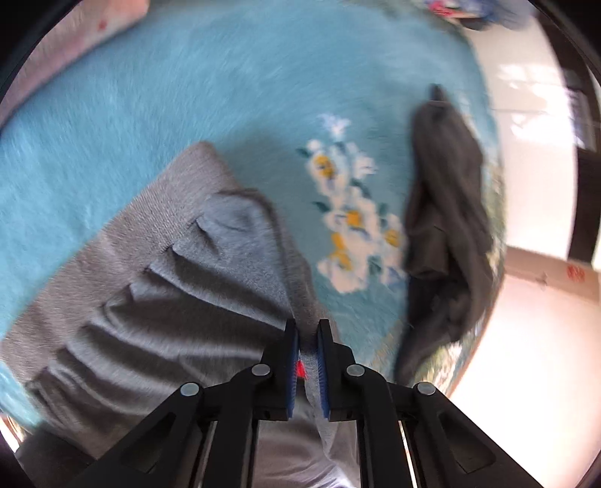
Q1. Which lies at a shorter distance from the camera: the dark garment @ (443,210) or the grey sweatshirt @ (180,263)?
a: the dark garment
b: the grey sweatshirt
A1. b

Q2. please estimate depth for the blue floral blanket @ (225,75)
a: 7 centimetres
b: 26 centimetres
c: 13 centimetres
d: 50 centimetres
A2. c

Q3. Depth reading at the spot at (440,121)?
a: 54 centimetres
b: 25 centimetres
A3. b

